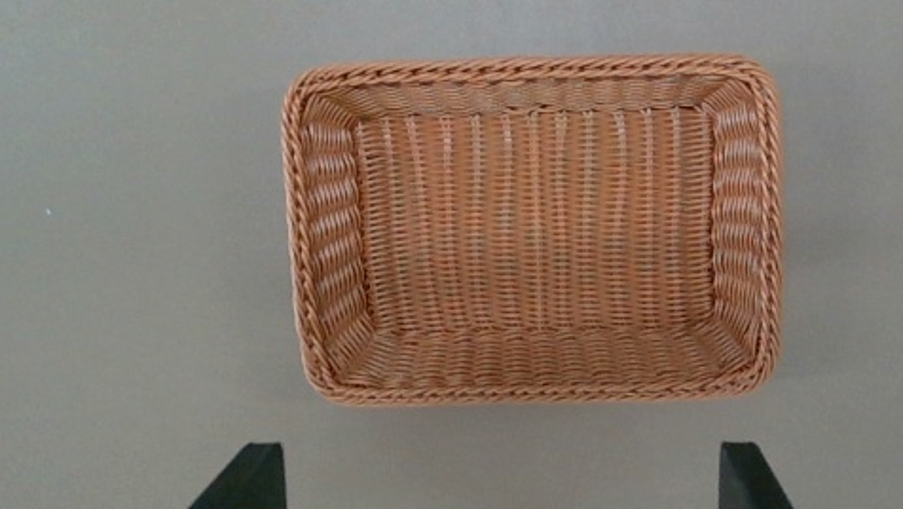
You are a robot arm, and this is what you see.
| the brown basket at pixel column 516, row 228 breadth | 23.8 cm |
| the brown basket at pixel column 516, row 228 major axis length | 34.0 cm |
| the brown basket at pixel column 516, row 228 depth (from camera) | 57.2 cm |
